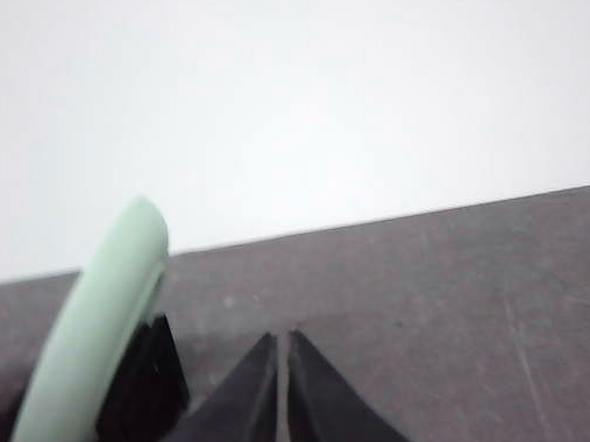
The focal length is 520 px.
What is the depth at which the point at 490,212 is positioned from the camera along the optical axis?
702 mm

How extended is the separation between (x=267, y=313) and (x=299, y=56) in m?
0.336

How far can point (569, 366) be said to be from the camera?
1.273 ft

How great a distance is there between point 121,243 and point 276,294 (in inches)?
12.31

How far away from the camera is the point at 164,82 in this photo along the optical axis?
0.689m

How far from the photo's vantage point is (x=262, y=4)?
65.6 cm

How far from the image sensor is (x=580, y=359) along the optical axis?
0.393 meters

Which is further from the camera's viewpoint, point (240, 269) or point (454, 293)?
point (240, 269)

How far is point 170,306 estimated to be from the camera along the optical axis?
1.986 ft

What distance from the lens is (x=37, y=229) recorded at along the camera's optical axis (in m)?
0.763

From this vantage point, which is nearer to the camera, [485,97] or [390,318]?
[390,318]

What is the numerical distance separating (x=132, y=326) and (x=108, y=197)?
0.489 metres

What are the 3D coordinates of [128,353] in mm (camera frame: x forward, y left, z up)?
(324, 103, -82)

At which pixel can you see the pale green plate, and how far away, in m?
(98,343), 0.266 m

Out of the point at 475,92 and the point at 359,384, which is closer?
the point at 359,384

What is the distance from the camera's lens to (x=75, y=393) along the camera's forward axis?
0.857 ft

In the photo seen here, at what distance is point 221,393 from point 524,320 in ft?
1.375

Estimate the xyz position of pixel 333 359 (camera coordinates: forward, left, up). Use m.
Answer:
(0.447, -0.033, -0.118)
